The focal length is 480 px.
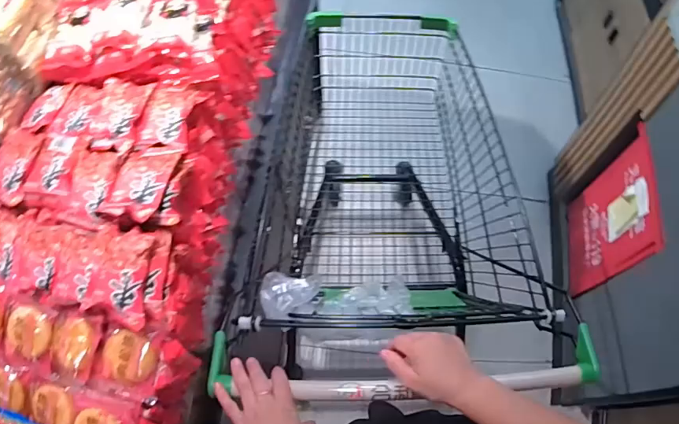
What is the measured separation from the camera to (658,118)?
0.959 m

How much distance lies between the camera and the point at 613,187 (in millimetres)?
1241

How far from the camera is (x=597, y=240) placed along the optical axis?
4.253ft

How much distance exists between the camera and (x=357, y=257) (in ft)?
4.456

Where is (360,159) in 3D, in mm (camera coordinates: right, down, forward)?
(67, -167, 1540)

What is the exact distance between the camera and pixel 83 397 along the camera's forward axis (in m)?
0.412

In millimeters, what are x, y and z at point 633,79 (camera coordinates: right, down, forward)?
(782, -348, 1081)

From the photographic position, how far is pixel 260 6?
728 millimetres

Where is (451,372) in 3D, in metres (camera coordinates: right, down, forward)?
(0.130, 0.191, 0.539)

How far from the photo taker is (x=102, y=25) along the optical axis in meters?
0.551

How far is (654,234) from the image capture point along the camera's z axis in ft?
3.230

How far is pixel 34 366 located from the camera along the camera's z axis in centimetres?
41.4
